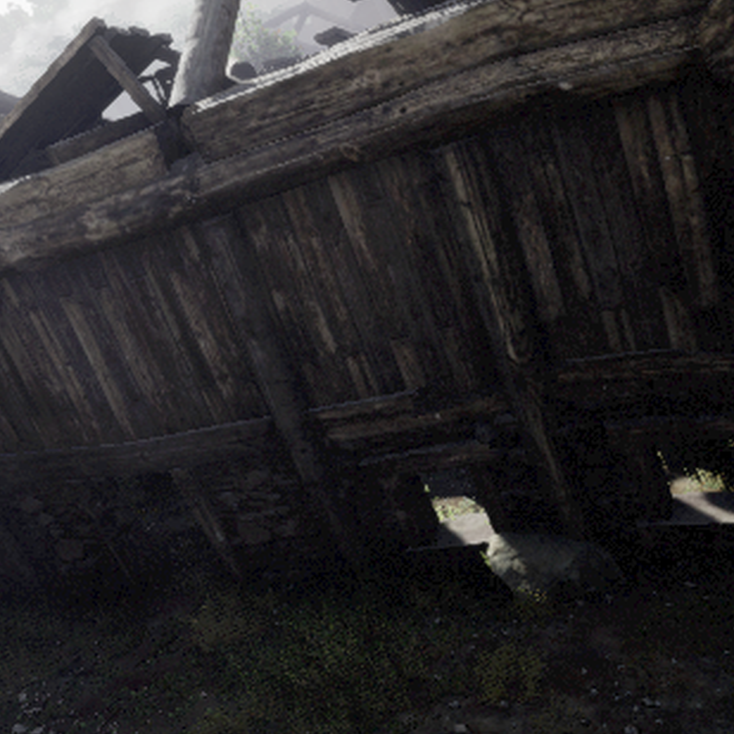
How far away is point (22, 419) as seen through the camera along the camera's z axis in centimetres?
914

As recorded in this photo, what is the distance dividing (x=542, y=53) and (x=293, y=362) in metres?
3.53

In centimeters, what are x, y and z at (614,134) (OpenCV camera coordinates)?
(186, -172, 574)

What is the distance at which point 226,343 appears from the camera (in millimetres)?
7691

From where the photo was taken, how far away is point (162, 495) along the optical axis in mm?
12385

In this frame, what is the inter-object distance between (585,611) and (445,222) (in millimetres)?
3739

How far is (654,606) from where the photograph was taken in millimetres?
6542

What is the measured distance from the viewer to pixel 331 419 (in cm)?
761

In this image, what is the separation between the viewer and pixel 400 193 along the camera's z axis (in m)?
6.47

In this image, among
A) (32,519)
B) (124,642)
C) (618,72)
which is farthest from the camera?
(32,519)

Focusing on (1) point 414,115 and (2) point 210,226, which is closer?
(1) point 414,115

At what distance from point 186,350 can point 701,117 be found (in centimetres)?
515

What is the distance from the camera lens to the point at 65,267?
800 centimetres

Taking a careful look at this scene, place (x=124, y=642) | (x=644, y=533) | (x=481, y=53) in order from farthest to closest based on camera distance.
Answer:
(x=124, y=642) → (x=644, y=533) → (x=481, y=53)

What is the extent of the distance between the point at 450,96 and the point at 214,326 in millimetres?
3200

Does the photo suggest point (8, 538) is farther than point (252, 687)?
Yes

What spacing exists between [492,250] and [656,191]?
1329mm

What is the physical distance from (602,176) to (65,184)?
492 centimetres

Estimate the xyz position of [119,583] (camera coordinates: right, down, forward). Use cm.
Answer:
(-320, 286, 994)

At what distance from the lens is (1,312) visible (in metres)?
8.53

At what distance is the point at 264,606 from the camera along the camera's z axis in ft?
27.6

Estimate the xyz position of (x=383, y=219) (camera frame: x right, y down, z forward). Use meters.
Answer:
(0.16, -1.23, 6.61)

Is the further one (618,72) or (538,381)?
(538,381)
